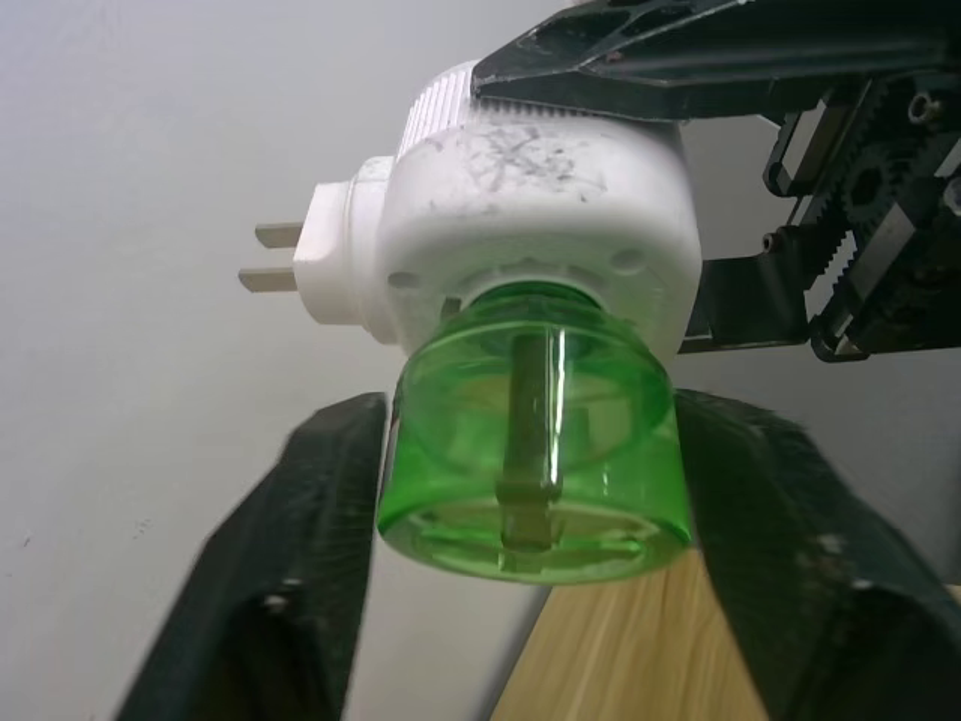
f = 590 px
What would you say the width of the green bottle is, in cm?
Approximately 4 centimetres.
